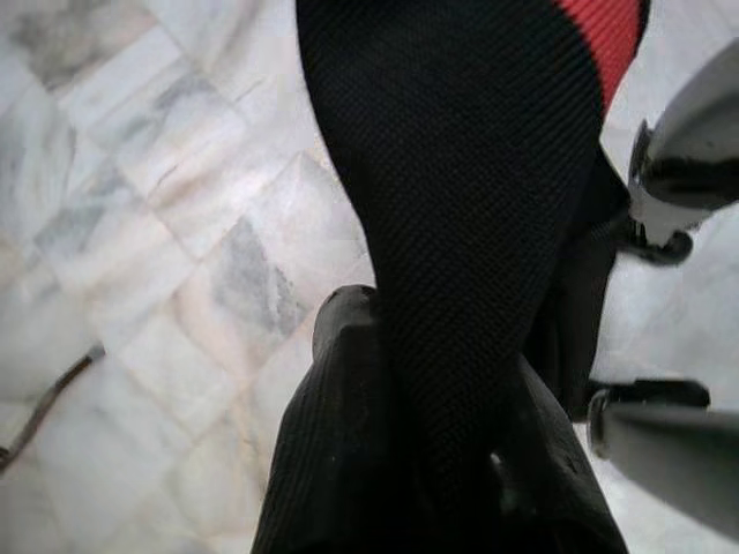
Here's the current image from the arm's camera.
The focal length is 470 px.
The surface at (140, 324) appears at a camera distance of 957 millimeters.
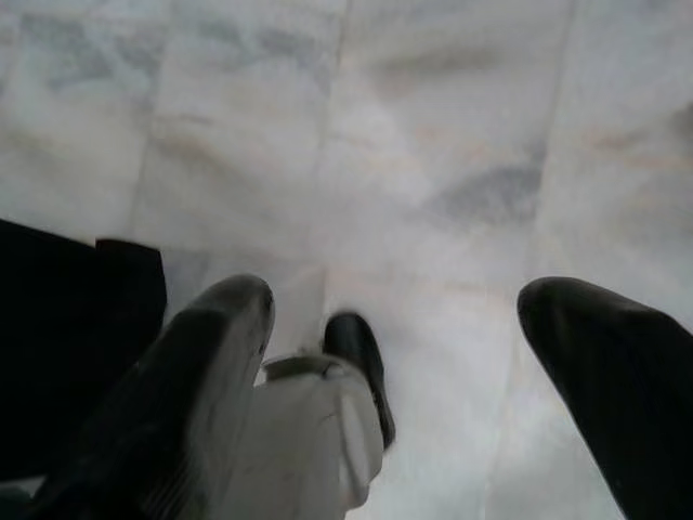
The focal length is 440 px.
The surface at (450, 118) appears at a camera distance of 623 millimeters.
